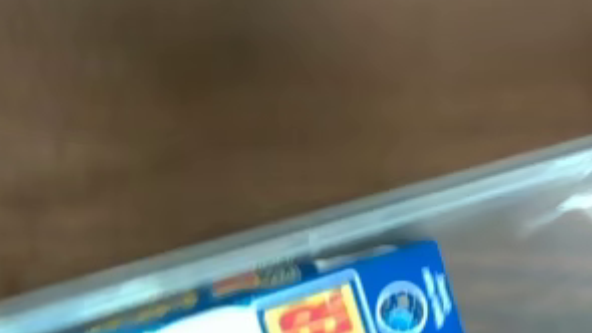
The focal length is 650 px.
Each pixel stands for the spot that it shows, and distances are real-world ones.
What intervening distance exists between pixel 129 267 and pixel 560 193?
0.203m

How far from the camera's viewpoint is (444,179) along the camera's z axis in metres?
0.301

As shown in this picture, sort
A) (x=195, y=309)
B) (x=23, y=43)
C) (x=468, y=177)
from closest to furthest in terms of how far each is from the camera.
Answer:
(x=195, y=309) → (x=23, y=43) → (x=468, y=177)

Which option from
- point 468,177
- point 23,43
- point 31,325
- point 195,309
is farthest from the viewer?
point 468,177

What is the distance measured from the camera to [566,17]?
333 millimetres

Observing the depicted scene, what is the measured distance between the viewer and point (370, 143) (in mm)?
299

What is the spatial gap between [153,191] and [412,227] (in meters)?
0.114

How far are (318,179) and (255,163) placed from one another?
0.093ft

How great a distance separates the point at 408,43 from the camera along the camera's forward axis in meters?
0.314

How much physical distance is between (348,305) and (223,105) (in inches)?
4.22

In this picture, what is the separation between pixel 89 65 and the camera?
28.5 cm

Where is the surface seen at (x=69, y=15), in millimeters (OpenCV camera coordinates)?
(-95, -63, 289)

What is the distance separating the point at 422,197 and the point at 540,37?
0.108 metres

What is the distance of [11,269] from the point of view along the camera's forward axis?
0.856 feet

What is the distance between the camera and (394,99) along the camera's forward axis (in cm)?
30.6

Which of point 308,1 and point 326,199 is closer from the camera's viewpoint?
point 326,199

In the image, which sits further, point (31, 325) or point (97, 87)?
point (97, 87)

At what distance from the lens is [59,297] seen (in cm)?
26.1

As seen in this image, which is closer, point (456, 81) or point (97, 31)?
point (97, 31)

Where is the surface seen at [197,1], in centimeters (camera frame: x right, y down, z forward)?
(-4.3, -7.2, 30.0)

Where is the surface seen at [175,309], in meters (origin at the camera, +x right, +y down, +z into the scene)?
(-0.042, 0.051, 0.230)

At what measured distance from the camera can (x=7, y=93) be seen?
27.7 centimetres

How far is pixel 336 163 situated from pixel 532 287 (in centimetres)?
11.0
